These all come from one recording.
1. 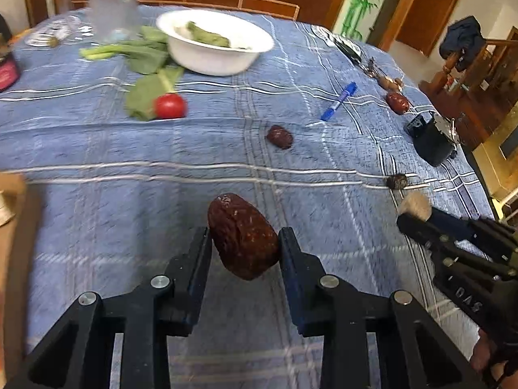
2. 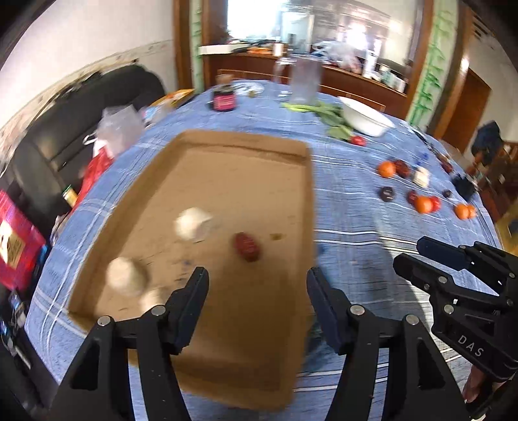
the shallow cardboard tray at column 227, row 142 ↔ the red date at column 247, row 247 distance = 18.1cm
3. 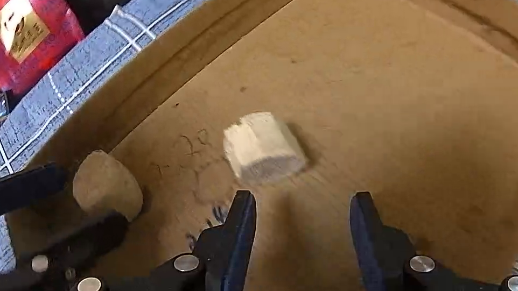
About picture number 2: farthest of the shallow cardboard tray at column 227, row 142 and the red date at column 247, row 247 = the shallow cardboard tray
